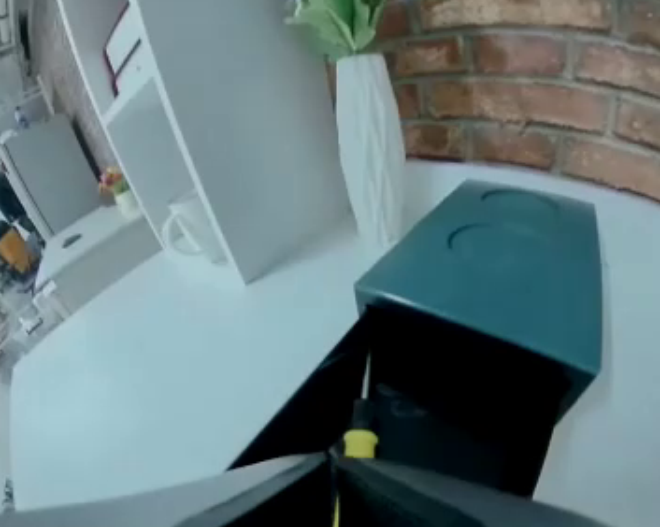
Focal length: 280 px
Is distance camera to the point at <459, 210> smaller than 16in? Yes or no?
yes

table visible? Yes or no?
yes

